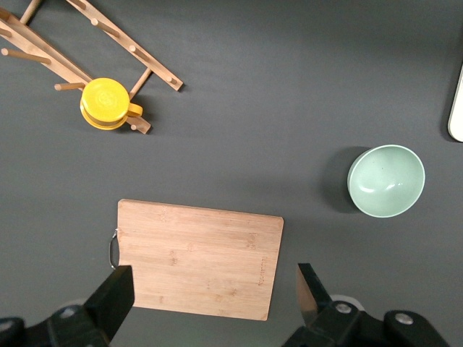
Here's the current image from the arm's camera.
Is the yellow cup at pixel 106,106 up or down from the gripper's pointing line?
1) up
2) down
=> 1)
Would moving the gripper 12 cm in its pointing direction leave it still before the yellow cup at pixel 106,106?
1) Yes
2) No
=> 1)
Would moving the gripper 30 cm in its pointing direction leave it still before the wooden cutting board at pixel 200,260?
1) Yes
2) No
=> 1)
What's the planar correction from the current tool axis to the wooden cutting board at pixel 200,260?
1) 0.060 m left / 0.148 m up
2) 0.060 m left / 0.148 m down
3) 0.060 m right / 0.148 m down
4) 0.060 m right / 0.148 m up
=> 2)
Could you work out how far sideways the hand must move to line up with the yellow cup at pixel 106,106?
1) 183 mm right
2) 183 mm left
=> 2)
